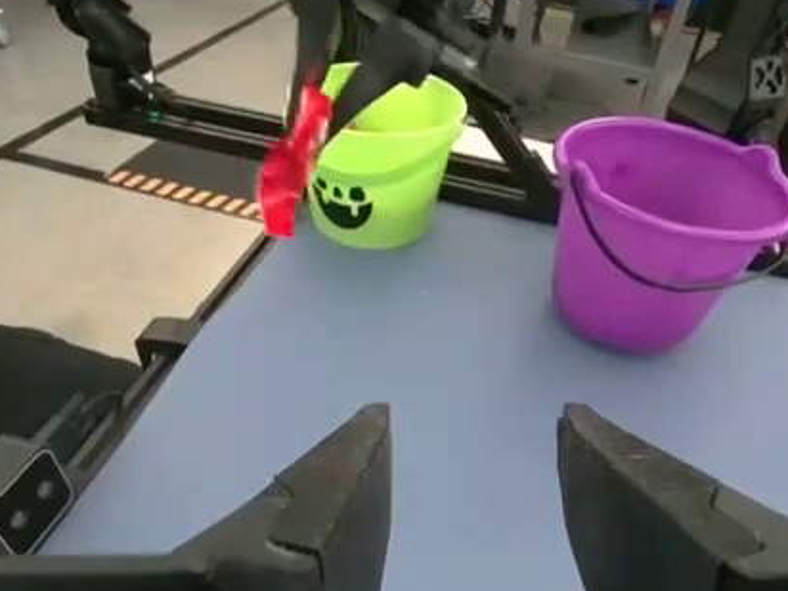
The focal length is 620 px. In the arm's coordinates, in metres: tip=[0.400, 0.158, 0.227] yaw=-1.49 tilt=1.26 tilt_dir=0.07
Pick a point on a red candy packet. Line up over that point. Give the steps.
Red candy packet: pixel (287, 167)
Going straight down, the gripper lands: below the image
Gap right in the image: about -0.071 m
Gap up in the image: about 0.193 m
Image right, in the arm's axes = (cos(yaw), sin(yaw)) = (cos(-1.49), sin(-1.49)) = (0.081, -0.997)
Image up, in the arm's axes = (-sin(yaw), cos(yaw)) = (0.997, 0.081)
Move = gap right * image right + gap up * image up = -0.071 * (0.081, -0.997) + 0.193 * (0.997, 0.081) = (0.187, 0.086) m
New position = tip + move = (0.400, 0.158) + (0.187, 0.086) = (0.587, 0.244) m
Distance to move = sqrt(0.187^2 + 0.086^2) = 0.206 m
Lined up before the move (within 0.02 m)? 0.206 >= 0.02, so no
